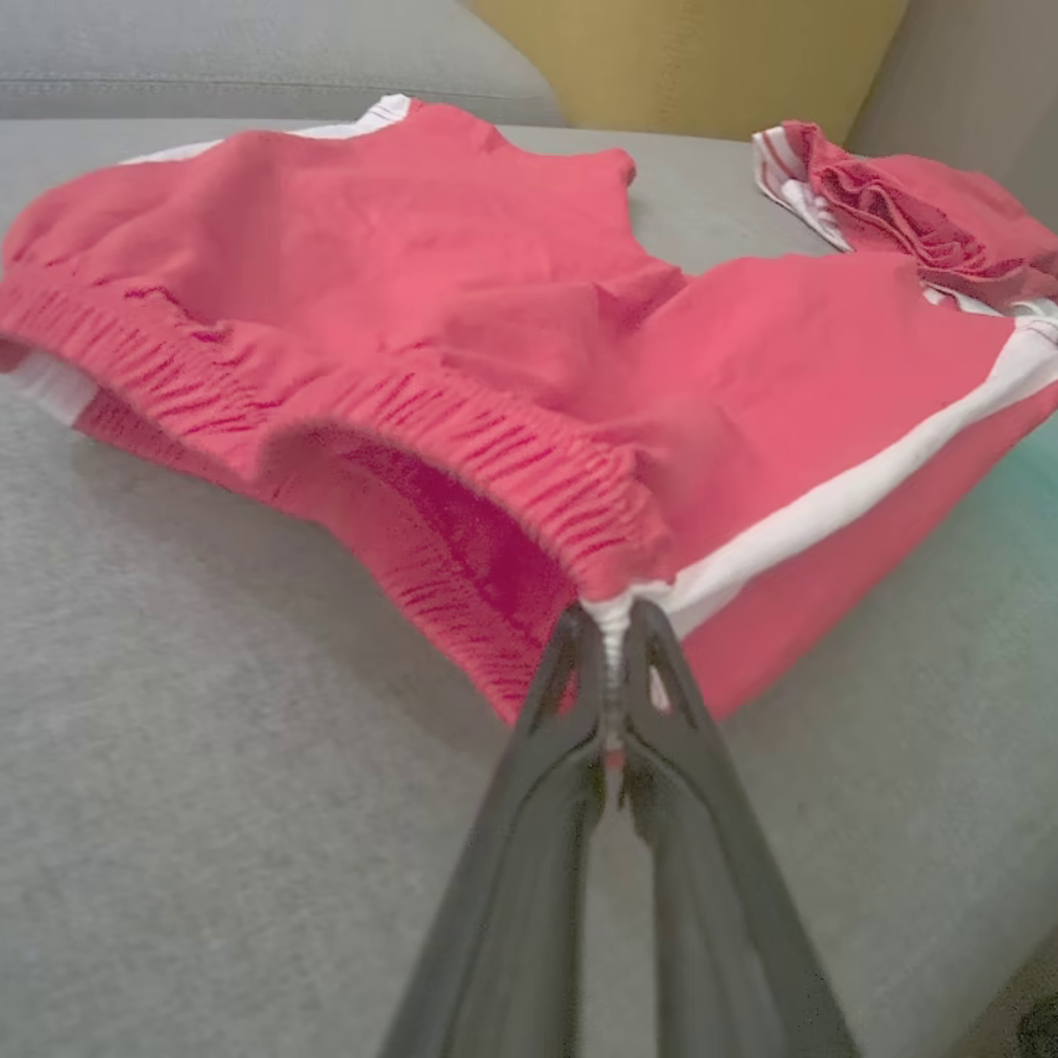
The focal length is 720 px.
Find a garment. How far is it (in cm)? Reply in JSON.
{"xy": [373, 293], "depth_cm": 23.5}
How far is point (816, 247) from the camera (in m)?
0.394
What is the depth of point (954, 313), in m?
0.307
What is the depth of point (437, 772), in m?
0.162
